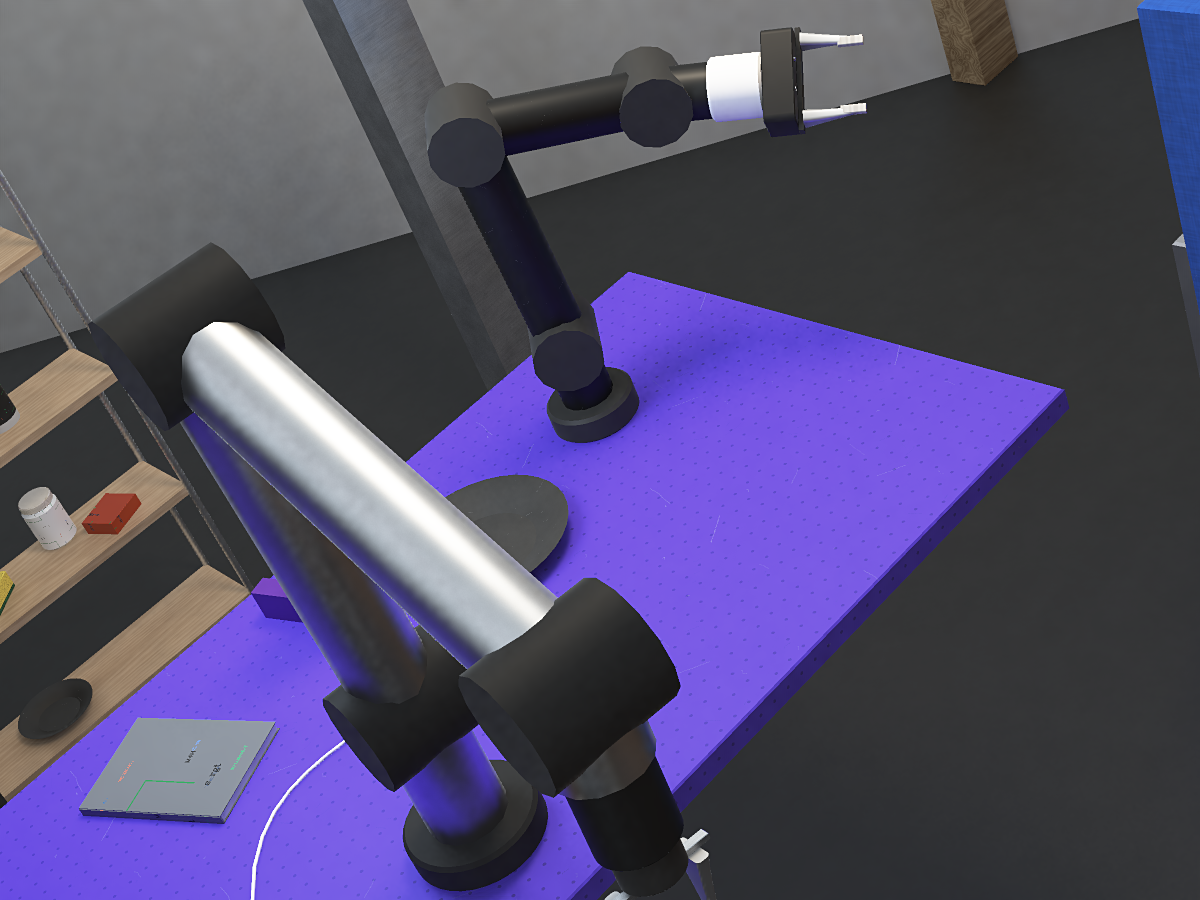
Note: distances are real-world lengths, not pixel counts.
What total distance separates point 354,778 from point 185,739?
9.40 inches

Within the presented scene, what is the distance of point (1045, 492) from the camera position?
10.871 feet

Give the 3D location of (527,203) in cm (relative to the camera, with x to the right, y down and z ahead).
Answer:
(-8.1, -27.7, 222.6)

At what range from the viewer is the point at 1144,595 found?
10.020 feet

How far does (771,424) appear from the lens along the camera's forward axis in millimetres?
2271

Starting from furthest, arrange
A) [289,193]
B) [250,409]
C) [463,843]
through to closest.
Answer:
[289,193] → [463,843] → [250,409]

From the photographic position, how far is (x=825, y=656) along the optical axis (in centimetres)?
198.0

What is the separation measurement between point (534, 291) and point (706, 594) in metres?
0.422

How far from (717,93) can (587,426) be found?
1.390ft

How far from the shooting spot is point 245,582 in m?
3.828

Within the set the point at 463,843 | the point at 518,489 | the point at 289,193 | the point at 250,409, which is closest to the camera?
the point at 250,409

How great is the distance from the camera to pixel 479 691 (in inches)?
53.33

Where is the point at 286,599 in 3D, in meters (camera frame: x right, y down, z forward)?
(-0.358, 0.171, 2.266)

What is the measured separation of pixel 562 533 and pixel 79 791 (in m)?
0.603

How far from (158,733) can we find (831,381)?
859 millimetres

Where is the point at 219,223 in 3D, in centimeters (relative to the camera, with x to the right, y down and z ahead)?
(-92.7, -55.2, 482.7)

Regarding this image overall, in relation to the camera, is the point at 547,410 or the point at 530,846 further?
the point at 547,410

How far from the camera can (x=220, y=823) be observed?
206.3 cm

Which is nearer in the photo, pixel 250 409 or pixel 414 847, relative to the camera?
pixel 250 409

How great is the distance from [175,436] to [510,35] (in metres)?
1.180

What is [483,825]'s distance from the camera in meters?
1.861

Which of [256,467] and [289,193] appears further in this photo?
[289,193]

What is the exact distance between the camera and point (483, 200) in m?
2.189
